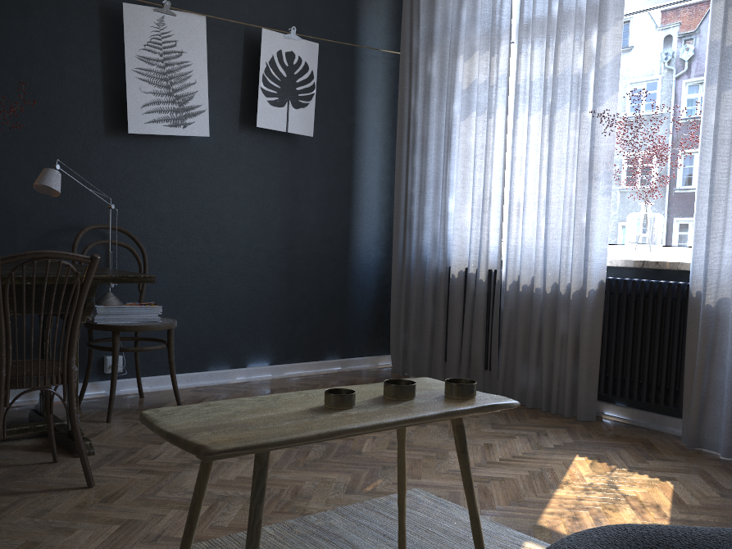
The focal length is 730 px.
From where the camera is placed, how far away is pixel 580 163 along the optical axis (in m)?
3.70

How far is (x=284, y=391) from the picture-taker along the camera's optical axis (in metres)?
4.17

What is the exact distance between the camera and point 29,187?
3.62m

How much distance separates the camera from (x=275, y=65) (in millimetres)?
4339

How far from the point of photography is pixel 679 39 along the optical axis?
3.76m

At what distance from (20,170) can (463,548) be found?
282 centimetres

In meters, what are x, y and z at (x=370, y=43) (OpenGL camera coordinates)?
(0.03, 1.54, -4.91)

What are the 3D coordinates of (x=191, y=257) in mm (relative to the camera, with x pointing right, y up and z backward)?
(-1006, 96, -4189)

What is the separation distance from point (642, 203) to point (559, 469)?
60.6 inches

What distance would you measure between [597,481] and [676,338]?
97cm

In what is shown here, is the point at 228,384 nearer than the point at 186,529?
No

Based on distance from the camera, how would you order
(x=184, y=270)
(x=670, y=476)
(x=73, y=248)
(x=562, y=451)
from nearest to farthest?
1. (x=670, y=476)
2. (x=562, y=451)
3. (x=73, y=248)
4. (x=184, y=270)

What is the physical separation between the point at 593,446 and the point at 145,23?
10.1ft

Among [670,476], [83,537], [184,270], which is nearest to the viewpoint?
[83,537]

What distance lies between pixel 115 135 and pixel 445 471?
97.3 inches

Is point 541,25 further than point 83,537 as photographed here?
Yes

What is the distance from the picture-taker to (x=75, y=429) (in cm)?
245

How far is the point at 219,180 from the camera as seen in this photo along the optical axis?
4.27 m

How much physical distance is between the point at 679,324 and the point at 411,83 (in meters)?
2.33

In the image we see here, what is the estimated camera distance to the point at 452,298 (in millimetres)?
4450

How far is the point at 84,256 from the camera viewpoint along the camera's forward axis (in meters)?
2.34

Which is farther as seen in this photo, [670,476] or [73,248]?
[73,248]

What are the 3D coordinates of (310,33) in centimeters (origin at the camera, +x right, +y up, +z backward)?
(-35, 151, -461)
